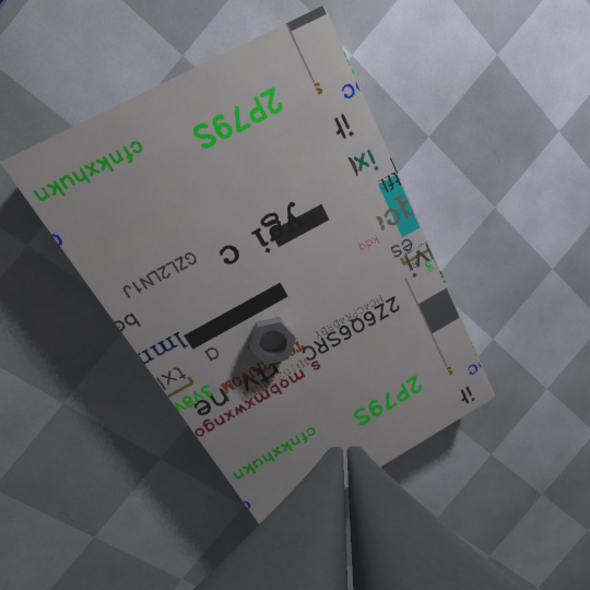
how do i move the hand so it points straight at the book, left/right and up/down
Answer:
left by 1.7 inches, up by 2.9 inches
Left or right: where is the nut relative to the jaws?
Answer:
left
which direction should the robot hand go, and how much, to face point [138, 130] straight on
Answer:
left by 3.4 inches, up by 4.6 inches
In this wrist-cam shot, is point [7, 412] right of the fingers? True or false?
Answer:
false
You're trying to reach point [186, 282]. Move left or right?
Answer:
left
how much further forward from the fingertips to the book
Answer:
around 3.7 inches
